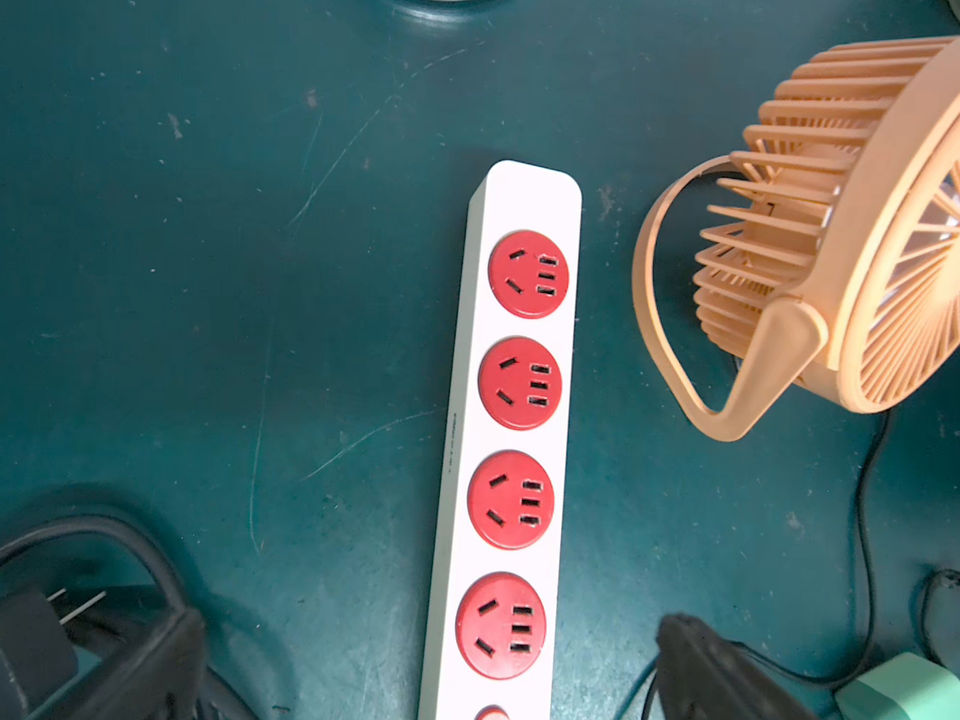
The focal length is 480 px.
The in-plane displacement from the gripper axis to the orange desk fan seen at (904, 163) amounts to 13.9 centimeters right and 7.5 centimeters up.
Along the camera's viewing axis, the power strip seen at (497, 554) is 18.5 centimeters out.
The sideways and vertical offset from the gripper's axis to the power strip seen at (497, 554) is 2.6 centimeters right and 5.6 centimeters down.
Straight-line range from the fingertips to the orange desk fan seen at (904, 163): 18.1 centimeters.
